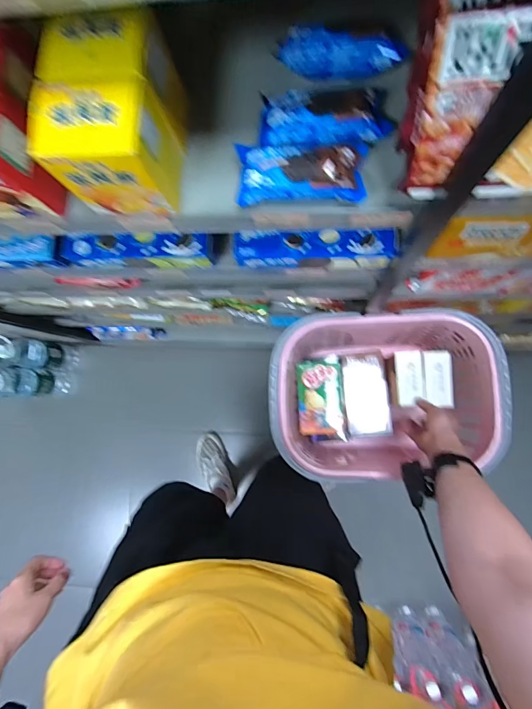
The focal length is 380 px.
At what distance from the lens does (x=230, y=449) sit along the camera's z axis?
1939 millimetres

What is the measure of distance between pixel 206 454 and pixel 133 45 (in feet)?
4.149

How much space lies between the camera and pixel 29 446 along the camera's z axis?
71.03 inches

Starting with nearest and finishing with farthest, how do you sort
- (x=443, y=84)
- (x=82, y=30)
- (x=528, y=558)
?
(x=443, y=84) → (x=82, y=30) → (x=528, y=558)

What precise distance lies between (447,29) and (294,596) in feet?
1.649

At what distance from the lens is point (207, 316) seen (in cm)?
111.9

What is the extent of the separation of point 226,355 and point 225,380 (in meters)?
0.131

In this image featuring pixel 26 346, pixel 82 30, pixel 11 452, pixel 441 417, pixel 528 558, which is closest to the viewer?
pixel 82 30

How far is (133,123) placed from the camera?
298 millimetres

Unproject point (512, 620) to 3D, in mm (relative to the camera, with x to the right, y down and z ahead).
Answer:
(202, 218, 312)

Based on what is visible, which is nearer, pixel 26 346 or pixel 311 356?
pixel 311 356

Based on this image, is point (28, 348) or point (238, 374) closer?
point (28, 348)

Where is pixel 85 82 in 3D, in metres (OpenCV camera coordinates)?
(-0.146, -0.220, 0.308)

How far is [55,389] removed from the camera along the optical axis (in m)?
1.480

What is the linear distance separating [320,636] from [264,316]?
2.041 ft

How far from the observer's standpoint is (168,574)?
43.6cm

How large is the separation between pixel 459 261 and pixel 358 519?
4.117 feet

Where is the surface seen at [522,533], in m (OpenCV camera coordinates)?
(0.275, 0.192, 0.409)

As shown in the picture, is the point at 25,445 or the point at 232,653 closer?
the point at 232,653

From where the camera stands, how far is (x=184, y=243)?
1.718ft

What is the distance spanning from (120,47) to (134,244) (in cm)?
25.8

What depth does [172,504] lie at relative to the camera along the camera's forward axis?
0.770 m

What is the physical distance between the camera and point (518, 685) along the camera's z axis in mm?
287
